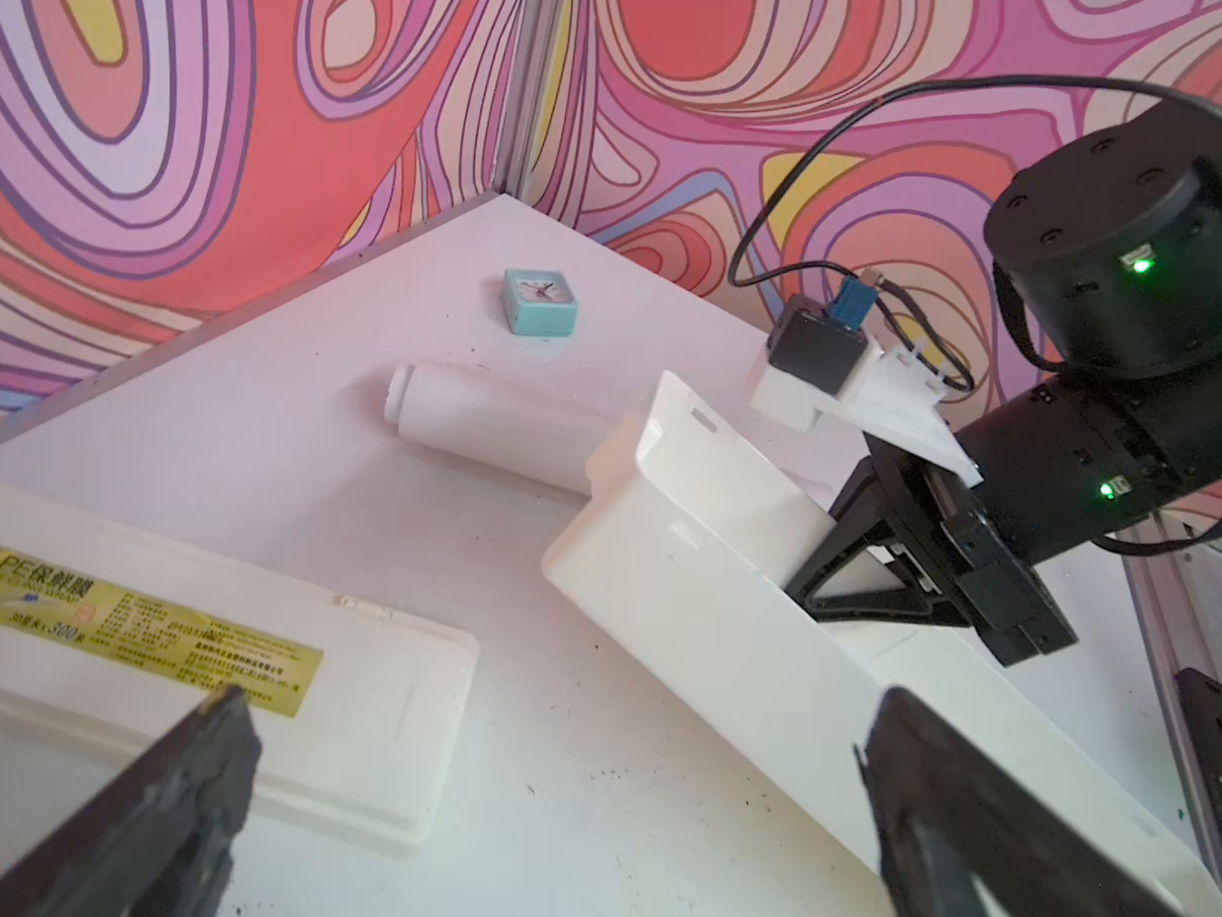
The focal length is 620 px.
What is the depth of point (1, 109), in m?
0.327
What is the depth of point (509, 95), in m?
0.734
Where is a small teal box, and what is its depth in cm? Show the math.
Location: (538, 291)
Edges: (503, 301), (577, 305)
Apparent size = √((577 - 503)² + (305 - 301)²) = 74 px
True size ≈ 6.8 cm
Depth = focal length · true size / apparent size = 620 · 6.8 / 74 = 57.0 cm
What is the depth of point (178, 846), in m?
0.079
